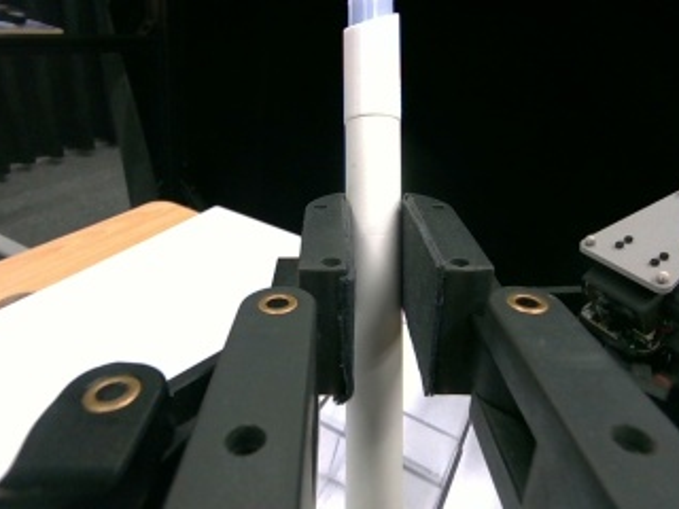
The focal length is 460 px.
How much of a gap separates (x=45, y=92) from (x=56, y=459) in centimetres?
252.2

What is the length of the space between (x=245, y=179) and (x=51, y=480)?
49.55 inches

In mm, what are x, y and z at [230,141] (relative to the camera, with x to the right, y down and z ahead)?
(-302, -314, 1267)

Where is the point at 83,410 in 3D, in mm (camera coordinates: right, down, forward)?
(-32, 19, 57)

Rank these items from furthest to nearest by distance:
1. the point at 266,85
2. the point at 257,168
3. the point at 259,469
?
the point at 257,168
the point at 266,85
the point at 259,469

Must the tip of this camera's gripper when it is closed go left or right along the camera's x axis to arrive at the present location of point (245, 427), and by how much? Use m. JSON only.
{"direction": "left", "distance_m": 0.021}

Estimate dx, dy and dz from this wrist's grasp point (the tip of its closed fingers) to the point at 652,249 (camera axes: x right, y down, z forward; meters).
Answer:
(0.161, -0.009, 0.138)

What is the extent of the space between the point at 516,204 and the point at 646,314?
1.459 feet

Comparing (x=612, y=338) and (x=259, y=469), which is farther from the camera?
(x=612, y=338)

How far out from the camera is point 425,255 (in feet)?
0.30

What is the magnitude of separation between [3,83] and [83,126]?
0.40 m

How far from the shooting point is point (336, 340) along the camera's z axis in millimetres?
85

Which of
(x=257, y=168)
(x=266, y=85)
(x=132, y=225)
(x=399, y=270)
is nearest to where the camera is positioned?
(x=399, y=270)

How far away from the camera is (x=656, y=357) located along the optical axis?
0.26 meters

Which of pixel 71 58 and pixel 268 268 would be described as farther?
pixel 71 58

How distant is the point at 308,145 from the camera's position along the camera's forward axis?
1043 mm

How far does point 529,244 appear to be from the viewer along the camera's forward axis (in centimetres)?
67.3

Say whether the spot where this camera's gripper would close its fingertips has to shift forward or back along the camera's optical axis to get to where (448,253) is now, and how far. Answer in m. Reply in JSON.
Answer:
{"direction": "back", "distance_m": 0.024}

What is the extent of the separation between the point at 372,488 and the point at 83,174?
239.8 cm

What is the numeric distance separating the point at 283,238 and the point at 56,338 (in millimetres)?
250

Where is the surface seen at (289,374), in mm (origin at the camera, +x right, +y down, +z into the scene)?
(-7, 16, 60)

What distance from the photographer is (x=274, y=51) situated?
3.456 ft

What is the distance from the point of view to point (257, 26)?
1.08 meters

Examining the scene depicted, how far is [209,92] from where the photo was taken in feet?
4.21

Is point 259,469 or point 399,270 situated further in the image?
point 399,270

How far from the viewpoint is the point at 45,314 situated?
37.5cm

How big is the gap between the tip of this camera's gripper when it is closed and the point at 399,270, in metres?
0.007
